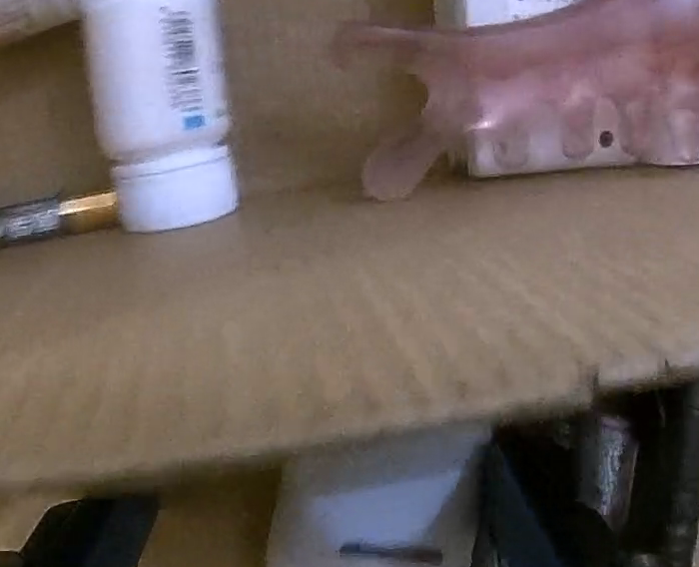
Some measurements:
From where this photo was taken, how far away is the point at <358, 479>?
A: 61 mm
B: 109 mm
B
Find the distance between the point at <137, 297> and the camera.
A: 153 mm
B: 42 mm
C: 81 mm
C
Between the point at <372, 242> and the point at <92, 344>, which is at greater depth?
A: the point at <92, 344>
B: the point at <372, 242>
B
Is the point at <123, 52> nearer the camera than the point at <431, 19> is?
A: Yes
B: No
A
Find the depth of the point at <654, 85>.
A: 196 mm
B: 113 mm
B
